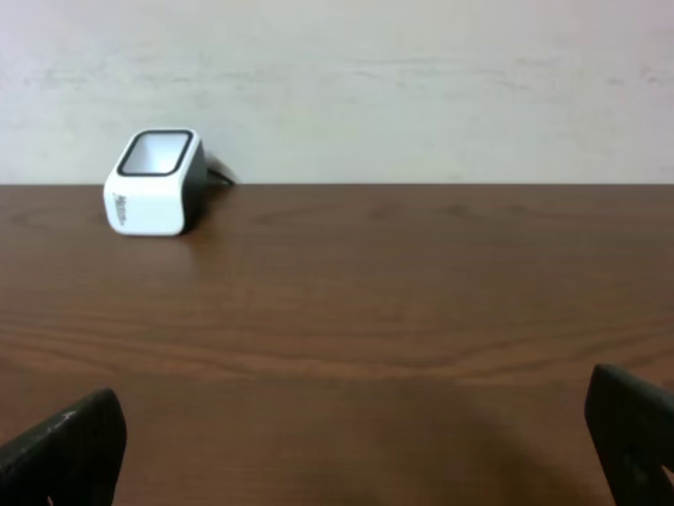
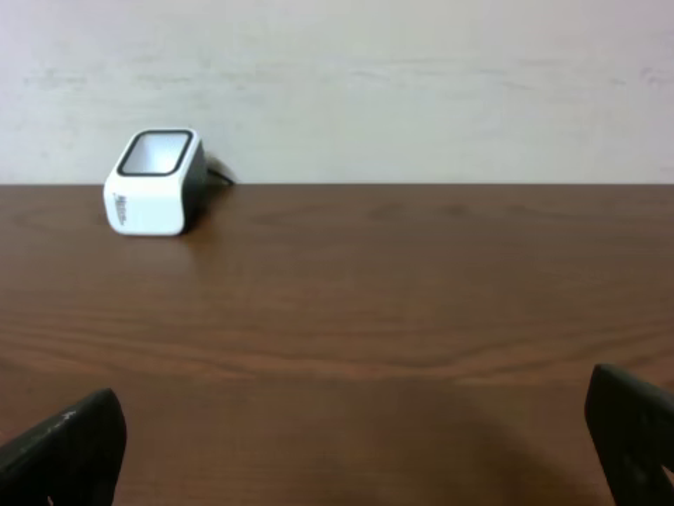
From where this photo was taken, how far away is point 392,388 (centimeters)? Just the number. 30.1
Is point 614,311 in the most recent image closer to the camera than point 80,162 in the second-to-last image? Yes
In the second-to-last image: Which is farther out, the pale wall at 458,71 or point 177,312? pale wall at 458,71
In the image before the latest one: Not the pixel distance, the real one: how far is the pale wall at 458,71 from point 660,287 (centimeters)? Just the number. 30.5
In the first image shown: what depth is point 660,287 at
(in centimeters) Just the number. 38.5
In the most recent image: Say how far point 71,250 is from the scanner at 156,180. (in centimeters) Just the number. 11.9
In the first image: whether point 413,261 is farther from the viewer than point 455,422 Yes
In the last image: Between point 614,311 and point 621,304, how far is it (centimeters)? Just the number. 1.5
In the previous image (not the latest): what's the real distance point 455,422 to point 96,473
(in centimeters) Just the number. 23.3
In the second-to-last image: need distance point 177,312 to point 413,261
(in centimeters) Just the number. 21.6
